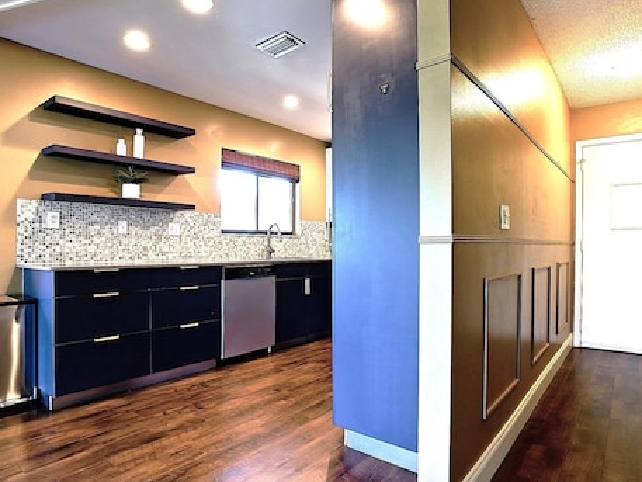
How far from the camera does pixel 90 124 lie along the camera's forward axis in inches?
136

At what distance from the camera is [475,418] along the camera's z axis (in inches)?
67.2

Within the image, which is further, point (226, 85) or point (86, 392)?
point (226, 85)

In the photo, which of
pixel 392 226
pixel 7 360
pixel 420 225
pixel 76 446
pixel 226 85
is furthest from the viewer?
pixel 226 85

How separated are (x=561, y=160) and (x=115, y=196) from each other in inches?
152

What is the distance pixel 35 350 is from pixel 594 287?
4798 millimetres

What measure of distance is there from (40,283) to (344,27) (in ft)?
8.18

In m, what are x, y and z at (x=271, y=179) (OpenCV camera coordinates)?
(-0.57, -0.73, 5.01)

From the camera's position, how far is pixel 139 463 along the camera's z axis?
2.04 meters

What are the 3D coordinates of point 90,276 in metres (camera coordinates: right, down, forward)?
(-1.53, 0.23, 2.90)

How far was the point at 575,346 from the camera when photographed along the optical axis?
4140 millimetres

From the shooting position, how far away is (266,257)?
4809 millimetres

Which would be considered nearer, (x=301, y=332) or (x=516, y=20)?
(x=516, y=20)

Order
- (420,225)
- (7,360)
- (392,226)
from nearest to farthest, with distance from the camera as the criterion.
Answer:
(420,225) < (392,226) < (7,360)

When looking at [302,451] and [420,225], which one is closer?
[420,225]

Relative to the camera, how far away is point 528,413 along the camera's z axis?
2.44 m

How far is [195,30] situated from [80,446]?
254 centimetres

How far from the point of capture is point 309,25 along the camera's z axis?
271cm

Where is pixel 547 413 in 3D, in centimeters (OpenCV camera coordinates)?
(141, 107, 251)

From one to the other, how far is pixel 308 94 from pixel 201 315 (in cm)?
220

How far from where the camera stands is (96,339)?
9.61 feet

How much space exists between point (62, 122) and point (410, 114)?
2.81 m

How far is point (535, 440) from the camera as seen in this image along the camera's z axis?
7.11ft
